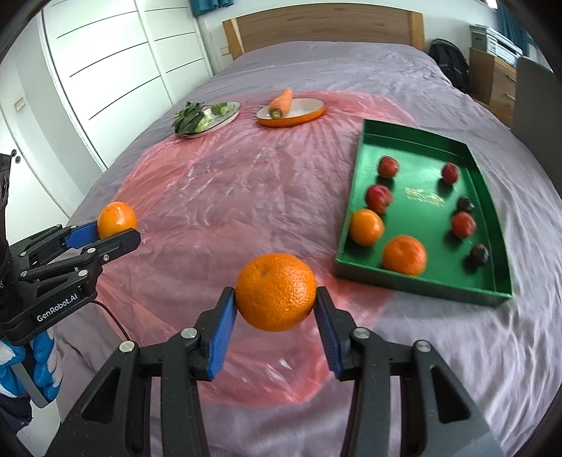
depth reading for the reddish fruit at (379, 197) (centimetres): 22.6
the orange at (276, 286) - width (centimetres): 4.2
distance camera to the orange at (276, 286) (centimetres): 10.2
